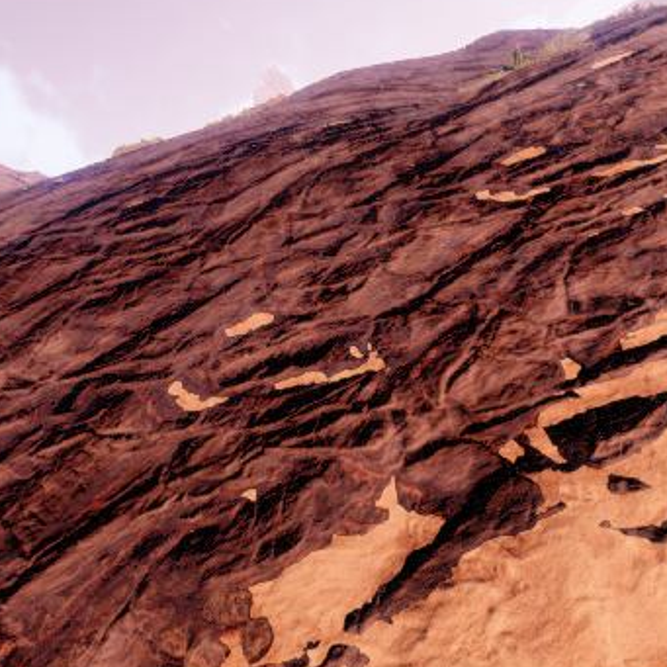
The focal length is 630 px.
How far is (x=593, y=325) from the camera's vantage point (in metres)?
3.17

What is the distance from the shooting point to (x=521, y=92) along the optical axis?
24.3 ft

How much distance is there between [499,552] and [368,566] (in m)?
0.56

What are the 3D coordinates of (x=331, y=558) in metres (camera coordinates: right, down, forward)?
(-0.01, 0.93, 2.63)

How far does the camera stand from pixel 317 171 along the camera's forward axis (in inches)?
282

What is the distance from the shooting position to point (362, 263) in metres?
5.12

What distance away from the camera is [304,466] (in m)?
3.22

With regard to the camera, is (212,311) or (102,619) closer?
(102,619)

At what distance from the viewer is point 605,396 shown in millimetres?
2677

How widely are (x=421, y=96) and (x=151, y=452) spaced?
9.10 metres

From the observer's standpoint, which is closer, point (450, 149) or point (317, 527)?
point (317, 527)

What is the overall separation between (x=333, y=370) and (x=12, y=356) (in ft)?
11.8

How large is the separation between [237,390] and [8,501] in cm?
165

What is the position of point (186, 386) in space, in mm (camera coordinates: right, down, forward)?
(-1037, 366, 4475)

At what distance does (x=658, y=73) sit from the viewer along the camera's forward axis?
6.30 meters

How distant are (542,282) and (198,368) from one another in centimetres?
249

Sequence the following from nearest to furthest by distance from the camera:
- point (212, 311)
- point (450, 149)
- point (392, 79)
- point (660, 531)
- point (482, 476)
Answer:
point (660, 531) < point (482, 476) < point (212, 311) < point (450, 149) < point (392, 79)

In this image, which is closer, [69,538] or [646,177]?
[69,538]

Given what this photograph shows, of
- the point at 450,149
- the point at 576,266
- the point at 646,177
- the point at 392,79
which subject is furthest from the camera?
the point at 392,79

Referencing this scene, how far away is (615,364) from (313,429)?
1577mm

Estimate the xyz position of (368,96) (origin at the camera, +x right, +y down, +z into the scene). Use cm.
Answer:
(66, -439, 1142)

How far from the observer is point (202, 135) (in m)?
10.6

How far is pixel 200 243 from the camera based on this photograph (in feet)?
21.5
